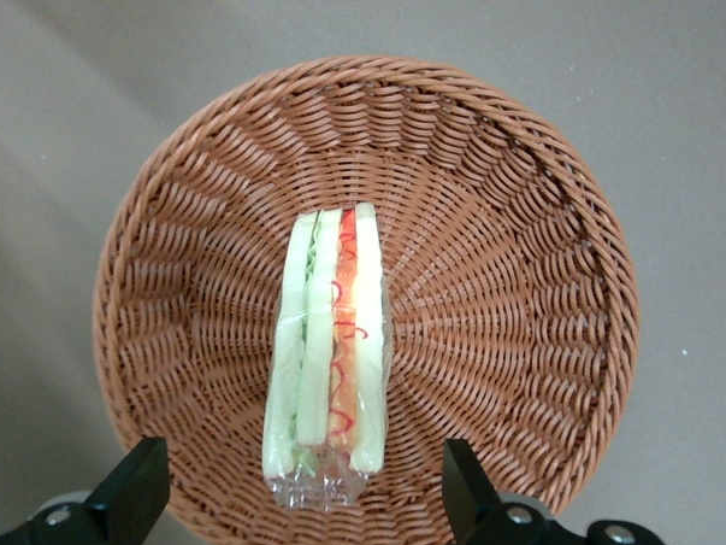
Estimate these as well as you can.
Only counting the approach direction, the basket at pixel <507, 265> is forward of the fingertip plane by 12.8 cm.
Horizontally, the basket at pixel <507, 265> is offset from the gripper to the right.
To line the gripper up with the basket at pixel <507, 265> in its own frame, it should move 11.2 cm to the right and 5.0 cm up.
